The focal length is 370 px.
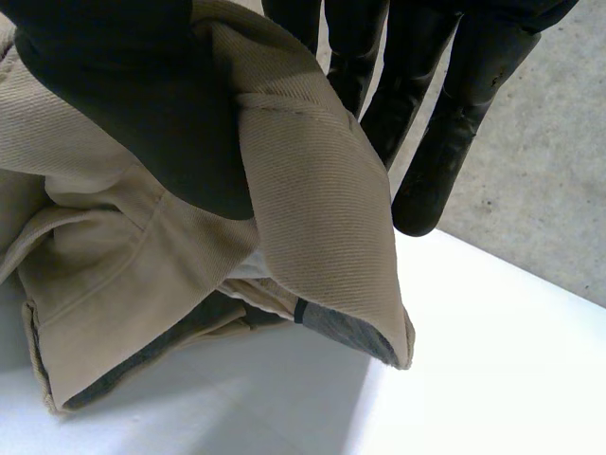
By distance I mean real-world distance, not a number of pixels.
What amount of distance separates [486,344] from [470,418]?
11.3 cm

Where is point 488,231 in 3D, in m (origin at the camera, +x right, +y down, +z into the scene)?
(0.321, 0.012, 0.632)

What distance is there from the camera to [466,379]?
1.181 feet

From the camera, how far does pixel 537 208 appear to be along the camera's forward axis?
1.941 feet

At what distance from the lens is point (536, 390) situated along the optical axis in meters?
0.376

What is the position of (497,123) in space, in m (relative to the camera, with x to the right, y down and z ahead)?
(0.316, -0.161, 0.591)

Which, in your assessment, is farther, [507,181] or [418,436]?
[507,181]

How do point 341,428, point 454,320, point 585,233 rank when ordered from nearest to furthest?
point 341,428 → point 454,320 → point 585,233

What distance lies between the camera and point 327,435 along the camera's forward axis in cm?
27.7

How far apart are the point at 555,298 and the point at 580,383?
6.94 inches

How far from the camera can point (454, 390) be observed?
344 millimetres

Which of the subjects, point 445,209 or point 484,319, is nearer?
point 484,319

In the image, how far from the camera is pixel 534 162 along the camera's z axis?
58.0cm

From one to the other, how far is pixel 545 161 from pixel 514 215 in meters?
0.095

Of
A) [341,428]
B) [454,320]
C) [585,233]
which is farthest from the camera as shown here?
[585,233]

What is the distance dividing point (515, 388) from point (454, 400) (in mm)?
84

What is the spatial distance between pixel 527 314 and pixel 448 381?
8.46 inches

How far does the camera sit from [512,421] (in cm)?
33.3

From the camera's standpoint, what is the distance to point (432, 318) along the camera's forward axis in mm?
422

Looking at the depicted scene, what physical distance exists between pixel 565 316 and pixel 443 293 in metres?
0.200

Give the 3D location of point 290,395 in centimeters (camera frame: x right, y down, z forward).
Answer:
(-0.7, 13.6, 29.5)

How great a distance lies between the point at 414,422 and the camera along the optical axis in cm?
30.3
